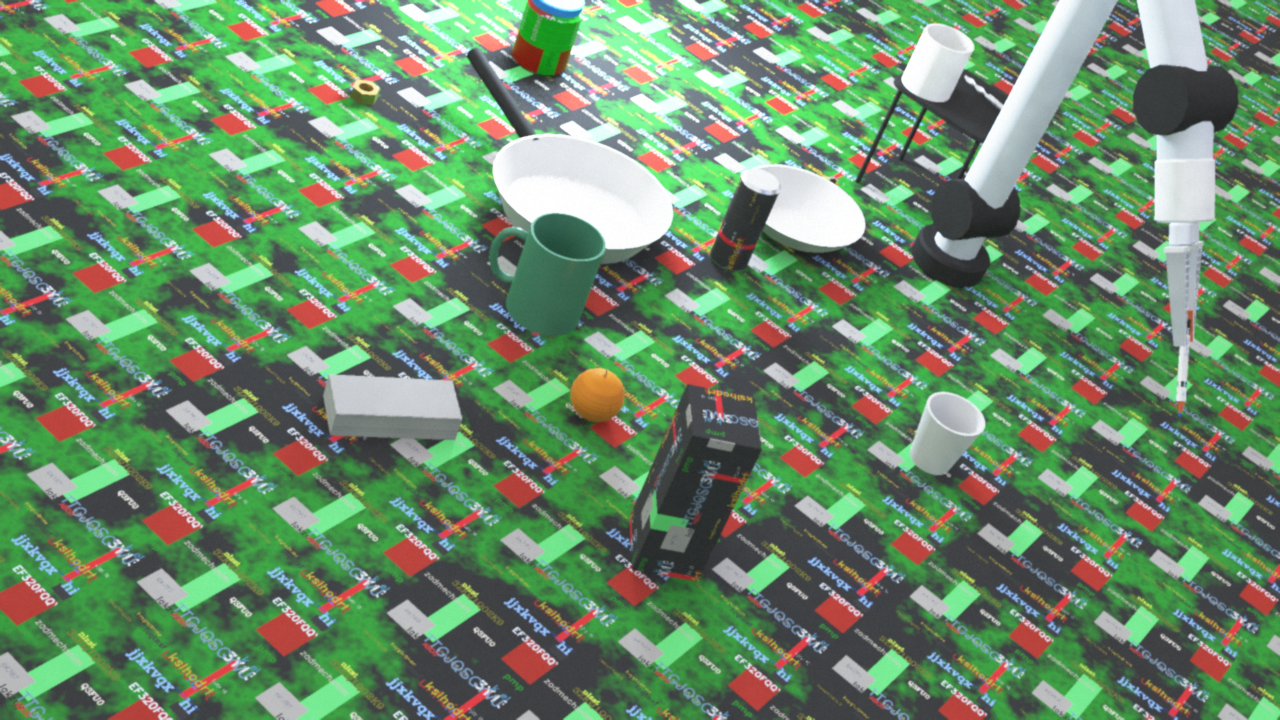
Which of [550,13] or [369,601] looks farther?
[550,13]

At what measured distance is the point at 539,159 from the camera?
2.22m

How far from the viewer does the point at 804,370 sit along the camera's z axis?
2074 mm

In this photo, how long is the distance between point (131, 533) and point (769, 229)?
98.9 centimetres

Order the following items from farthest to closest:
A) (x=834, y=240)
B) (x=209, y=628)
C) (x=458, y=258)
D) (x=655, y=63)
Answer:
(x=655, y=63) → (x=834, y=240) → (x=458, y=258) → (x=209, y=628)

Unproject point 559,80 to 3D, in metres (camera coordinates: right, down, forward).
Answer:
(-0.117, -0.406, 2.425)

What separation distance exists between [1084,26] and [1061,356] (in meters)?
0.46

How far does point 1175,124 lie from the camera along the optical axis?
1950mm

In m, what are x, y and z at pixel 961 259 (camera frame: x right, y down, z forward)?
(0.448, -0.140, 2.321)

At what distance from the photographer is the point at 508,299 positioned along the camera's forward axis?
6.503 ft

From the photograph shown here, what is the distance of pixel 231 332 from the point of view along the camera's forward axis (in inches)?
71.18

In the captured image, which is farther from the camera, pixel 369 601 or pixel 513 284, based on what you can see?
pixel 513 284

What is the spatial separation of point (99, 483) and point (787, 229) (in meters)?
1.05

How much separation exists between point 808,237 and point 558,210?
1.200 ft

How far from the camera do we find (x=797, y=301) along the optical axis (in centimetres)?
218.4

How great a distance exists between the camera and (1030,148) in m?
2.21

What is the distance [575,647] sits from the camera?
1620mm
